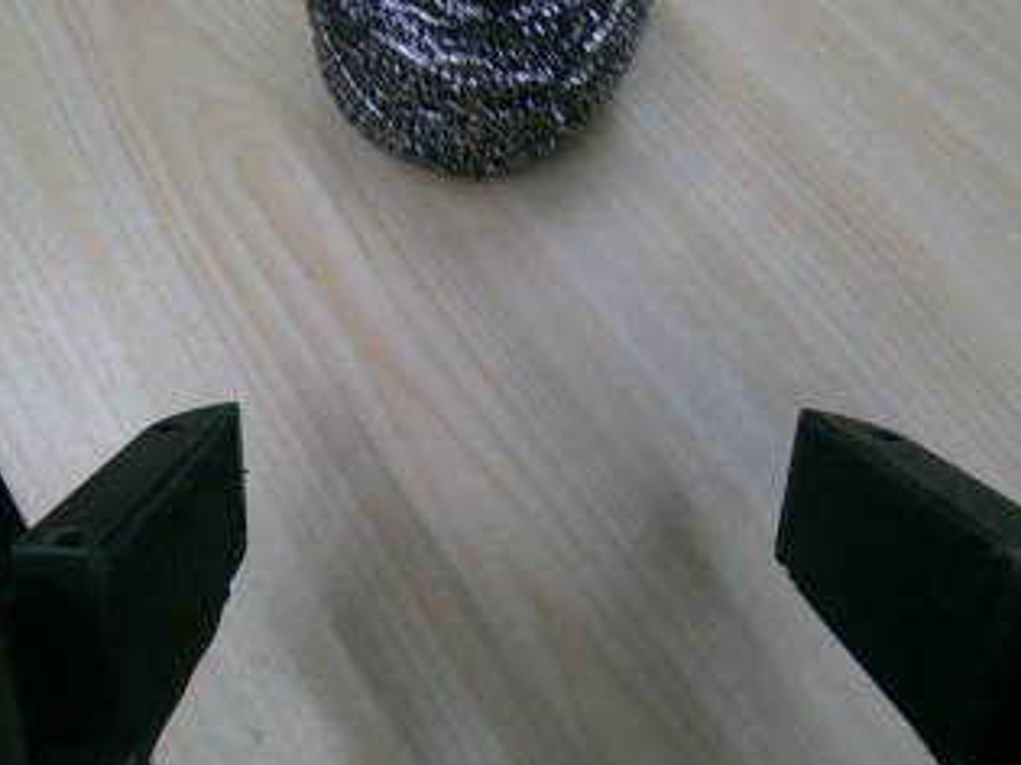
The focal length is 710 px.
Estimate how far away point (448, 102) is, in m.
0.115
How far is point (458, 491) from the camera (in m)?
0.125
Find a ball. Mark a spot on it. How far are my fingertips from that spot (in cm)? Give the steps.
Where the fingertips would meet: pixel (498, 429), depth ≈ 11.2 cm
Ball: pixel (481, 76), depth ≈ 11.0 cm
Ahead = object depth - fingertip depth = 11.0 - 11.2 = -0.2 cm
Right of the fingertips ≈ -0.3 cm
Down from the fingertips ≈ -5.6 cm
Total distance = √(ahead² + right² + down²) = √((-0.2)² + (-0.3)² + (-5.6)²) = 5.6 cm
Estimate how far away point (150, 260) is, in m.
0.138
